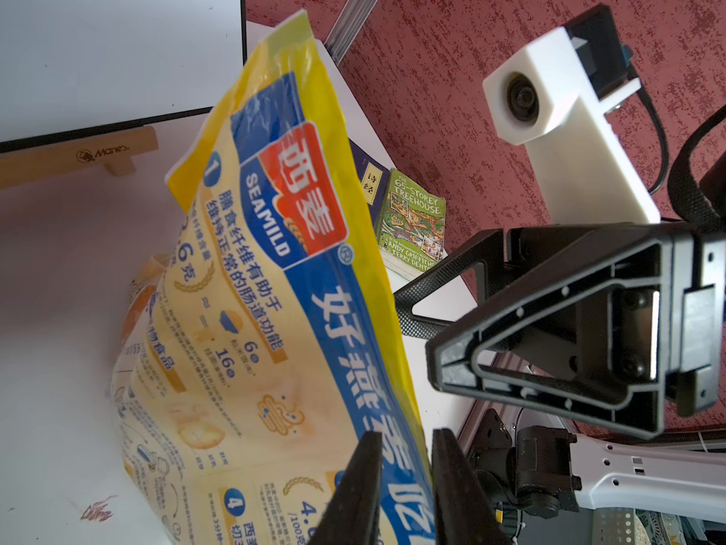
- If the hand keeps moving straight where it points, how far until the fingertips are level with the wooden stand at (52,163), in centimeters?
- around 17.2 cm
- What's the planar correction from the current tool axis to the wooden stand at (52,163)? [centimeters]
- left 26.1 cm / up 5.2 cm
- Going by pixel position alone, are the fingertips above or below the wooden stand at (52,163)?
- below
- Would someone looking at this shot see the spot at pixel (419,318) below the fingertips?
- no
